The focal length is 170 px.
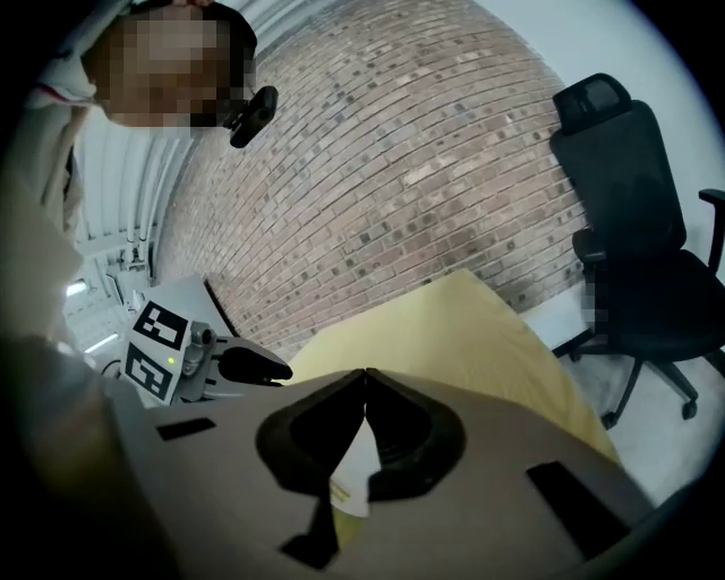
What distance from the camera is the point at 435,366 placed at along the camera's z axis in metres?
0.20

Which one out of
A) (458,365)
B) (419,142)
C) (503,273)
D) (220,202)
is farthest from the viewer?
(220,202)

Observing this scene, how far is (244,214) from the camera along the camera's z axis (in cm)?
86.3

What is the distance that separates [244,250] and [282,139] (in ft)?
2.26

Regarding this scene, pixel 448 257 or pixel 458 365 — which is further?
pixel 448 257

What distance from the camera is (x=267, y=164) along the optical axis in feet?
2.40

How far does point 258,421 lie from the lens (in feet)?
0.15

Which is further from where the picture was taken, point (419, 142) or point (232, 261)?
point (232, 261)

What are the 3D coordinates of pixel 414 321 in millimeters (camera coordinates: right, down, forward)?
(107, 83, 356)

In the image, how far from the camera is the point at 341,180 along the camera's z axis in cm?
67.2

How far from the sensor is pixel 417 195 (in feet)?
2.02

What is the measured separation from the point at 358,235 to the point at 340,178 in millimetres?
263

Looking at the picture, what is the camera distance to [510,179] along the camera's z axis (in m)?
0.48

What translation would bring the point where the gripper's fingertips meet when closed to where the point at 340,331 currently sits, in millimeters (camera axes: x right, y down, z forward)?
(-73, 110, 450)

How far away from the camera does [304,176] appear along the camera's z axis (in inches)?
27.76

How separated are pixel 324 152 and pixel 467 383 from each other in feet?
2.95

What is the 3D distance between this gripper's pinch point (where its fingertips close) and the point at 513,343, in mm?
189

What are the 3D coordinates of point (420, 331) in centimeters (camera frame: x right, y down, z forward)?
(10.6, 9.2, 30.6)

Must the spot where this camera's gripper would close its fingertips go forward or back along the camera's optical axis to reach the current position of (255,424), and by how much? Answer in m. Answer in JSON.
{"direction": "back", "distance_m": 0.063}

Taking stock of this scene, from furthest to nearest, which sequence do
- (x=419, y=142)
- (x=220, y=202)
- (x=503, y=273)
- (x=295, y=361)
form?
1. (x=220, y=202)
2. (x=503, y=273)
3. (x=419, y=142)
4. (x=295, y=361)

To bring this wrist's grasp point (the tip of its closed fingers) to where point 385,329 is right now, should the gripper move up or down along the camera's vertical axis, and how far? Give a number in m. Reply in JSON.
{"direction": "down", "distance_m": 0.058}

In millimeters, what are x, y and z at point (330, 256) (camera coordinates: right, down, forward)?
(-162, -124, 796)

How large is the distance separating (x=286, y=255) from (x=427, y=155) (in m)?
0.81

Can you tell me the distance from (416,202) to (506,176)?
0.39 metres

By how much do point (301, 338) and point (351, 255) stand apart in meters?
0.64

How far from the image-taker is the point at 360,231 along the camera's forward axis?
72.2cm

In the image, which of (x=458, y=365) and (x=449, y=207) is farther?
(x=449, y=207)
